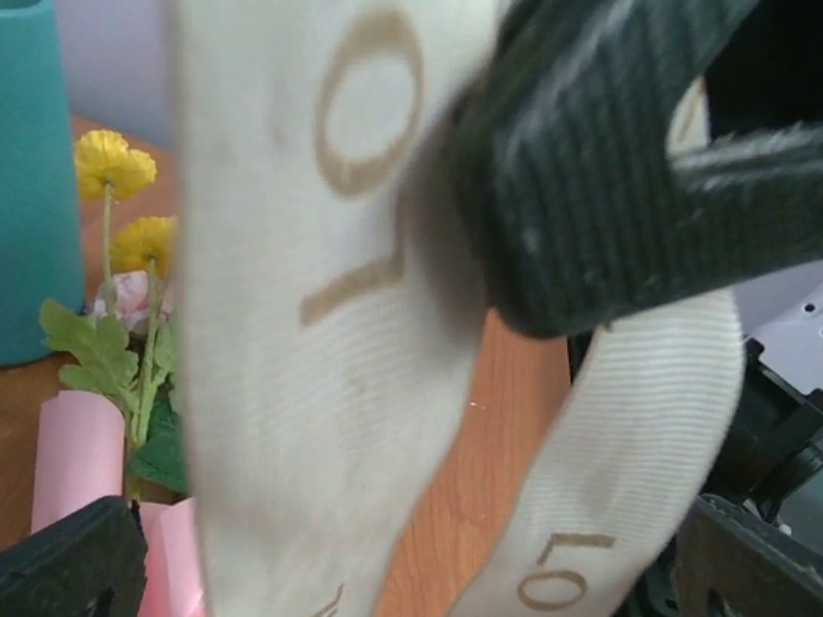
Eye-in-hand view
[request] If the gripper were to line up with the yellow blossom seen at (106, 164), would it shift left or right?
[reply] Left
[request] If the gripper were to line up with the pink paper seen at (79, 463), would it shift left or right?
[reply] Left
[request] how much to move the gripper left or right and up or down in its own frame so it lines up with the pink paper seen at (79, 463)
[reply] Left 14.0 cm, down 9.1 cm
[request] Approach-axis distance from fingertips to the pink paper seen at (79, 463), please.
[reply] 13.0 cm
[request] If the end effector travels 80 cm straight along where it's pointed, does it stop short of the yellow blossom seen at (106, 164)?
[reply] No
